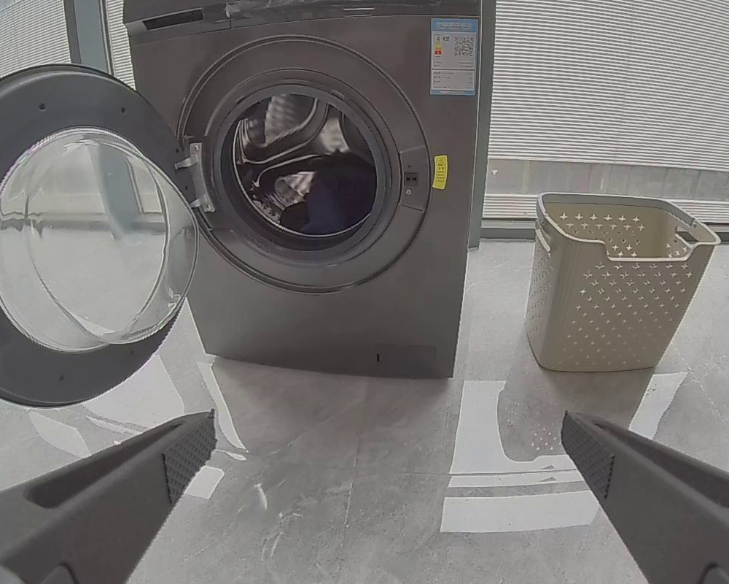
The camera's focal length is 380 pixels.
What is the distance between the camera and the spot at (256, 271) in m? Leave out the unit.
=> 0.732
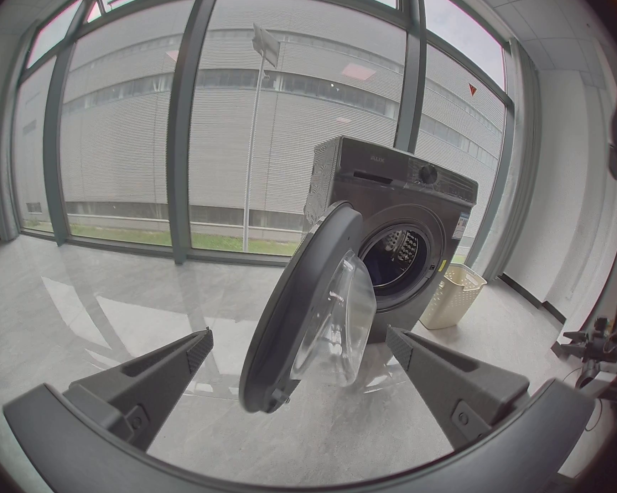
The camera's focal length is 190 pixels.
What is the distance between the camera and the spot at (318, 166) in m? Leave out the unit.
=> 0.647
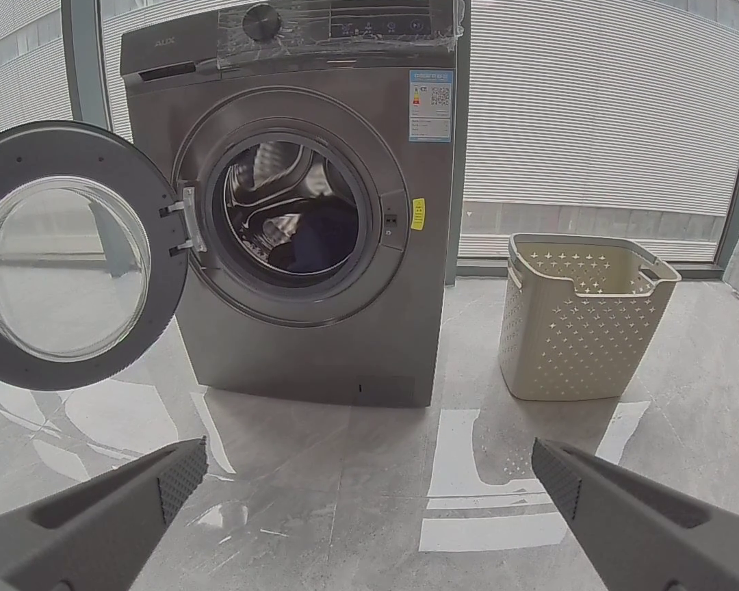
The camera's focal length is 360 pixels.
What is the distance between the camera and the spot at (515, 345) in m? Leave out the unit.
=> 0.806
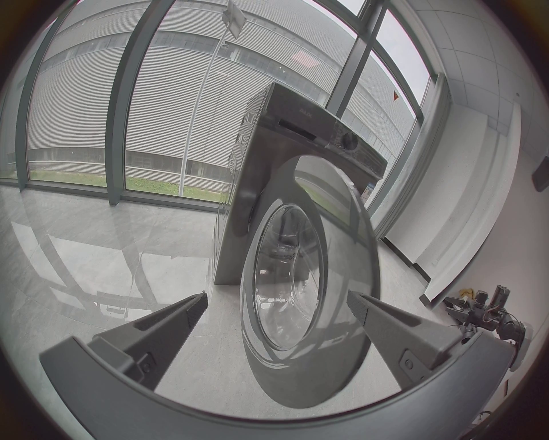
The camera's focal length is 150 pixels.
What is the distance between the camera and the spot at (385, 244) in m? Leave out the unit.
=> 2.240
